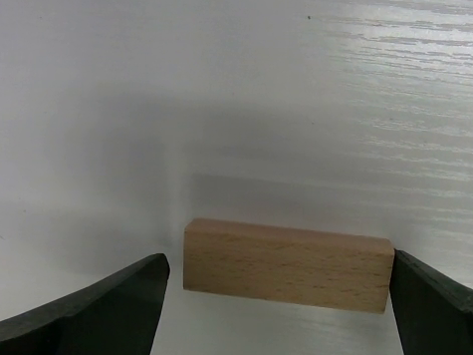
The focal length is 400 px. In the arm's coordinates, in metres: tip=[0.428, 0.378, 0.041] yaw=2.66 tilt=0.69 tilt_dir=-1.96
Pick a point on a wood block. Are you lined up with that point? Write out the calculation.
Wood block: pixel (325, 269)
Spot straight below the gripper: (277, 261)
Offset right in the image: about 0.018 m
Offset up in the image: about -0.001 m
Image right, in the arm's axes = (cos(yaw), sin(yaw)) = (cos(2.66), sin(2.66)) = (-0.886, 0.463)
Image up, in the arm's axes = (-sin(yaw), cos(yaw)) = (-0.463, -0.886)
Move = offset right * image right + offset up * image up = 0.018 * (-0.886, 0.463) + (-0.001) * (-0.463, -0.886) = (-0.015, 0.009) m
Goal = tip + move = (0.428, 0.378) + (-0.015, 0.009) = (0.413, 0.387) m
Distance to move = sqrt((-0.015)^2 + 0.009^2) = 0.017 m
Lined up (within 0.02 m)? 0.017 < 0.02, so yes
